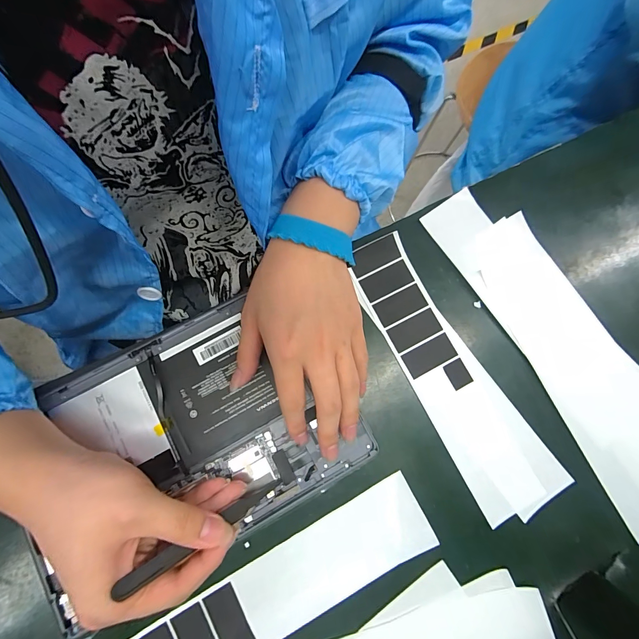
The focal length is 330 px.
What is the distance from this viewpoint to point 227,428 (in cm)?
26.2

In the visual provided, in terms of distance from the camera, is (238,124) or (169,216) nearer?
(238,124)

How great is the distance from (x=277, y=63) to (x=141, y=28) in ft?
0.206

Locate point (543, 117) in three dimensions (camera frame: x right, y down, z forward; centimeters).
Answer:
(37.9, -34.3, 56.0)

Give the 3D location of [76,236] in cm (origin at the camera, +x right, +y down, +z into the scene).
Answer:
(-14.9, -5.1, 20.3)

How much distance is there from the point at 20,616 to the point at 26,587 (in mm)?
20

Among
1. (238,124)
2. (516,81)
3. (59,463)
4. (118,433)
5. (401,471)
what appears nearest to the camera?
(238,124)

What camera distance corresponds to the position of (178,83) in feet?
0.595

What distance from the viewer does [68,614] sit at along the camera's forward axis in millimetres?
235

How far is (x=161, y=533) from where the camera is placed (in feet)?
0.629

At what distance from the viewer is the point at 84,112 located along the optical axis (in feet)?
0.531

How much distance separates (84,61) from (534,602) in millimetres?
449

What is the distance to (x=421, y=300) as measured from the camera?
31.9cm

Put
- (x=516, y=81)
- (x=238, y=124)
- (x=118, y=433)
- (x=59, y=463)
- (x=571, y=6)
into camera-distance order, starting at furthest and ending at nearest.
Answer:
(x=516, y=81), (x=571, y=6), (x=118, y=433), (x=59, y=463), (x=238, y=124)

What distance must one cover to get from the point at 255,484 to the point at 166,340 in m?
0.135

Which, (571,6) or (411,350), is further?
(571,6)

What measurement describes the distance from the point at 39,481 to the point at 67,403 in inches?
3.16

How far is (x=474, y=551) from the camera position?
273mm

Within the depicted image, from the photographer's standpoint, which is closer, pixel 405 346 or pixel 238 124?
pixel 238 124

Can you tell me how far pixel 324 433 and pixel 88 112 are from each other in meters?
0.230

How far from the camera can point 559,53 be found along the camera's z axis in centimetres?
51.5

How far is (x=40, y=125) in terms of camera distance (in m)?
0.147

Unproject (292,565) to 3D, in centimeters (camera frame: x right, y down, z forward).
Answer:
(-2.1, 19.6, 26.4)
